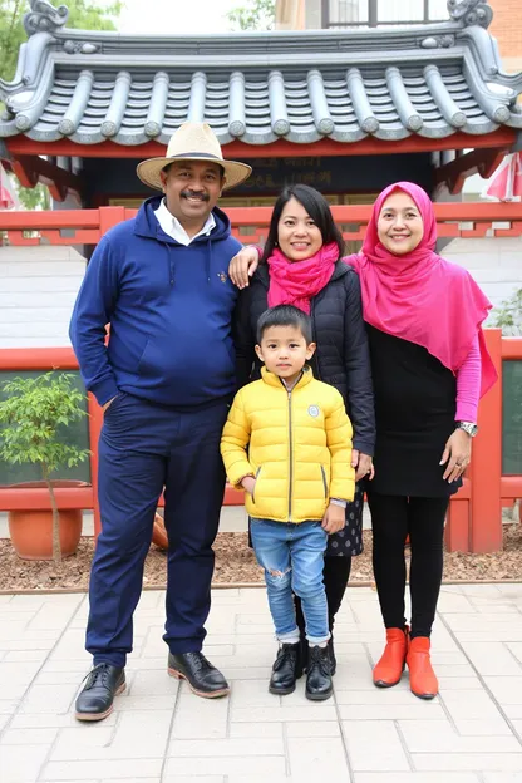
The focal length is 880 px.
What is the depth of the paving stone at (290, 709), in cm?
323.0
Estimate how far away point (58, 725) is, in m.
3.20
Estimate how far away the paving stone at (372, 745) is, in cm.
296.5
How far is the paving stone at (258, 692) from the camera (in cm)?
339.8
